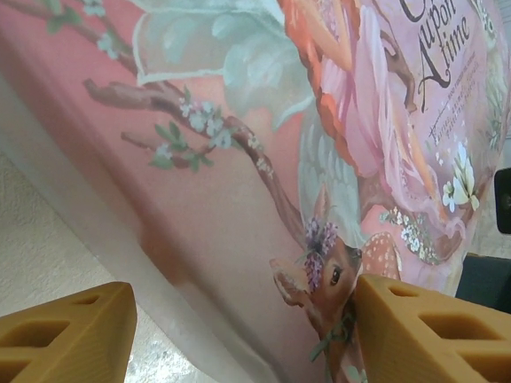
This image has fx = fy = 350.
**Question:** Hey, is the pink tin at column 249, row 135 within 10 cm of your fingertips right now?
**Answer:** Yes

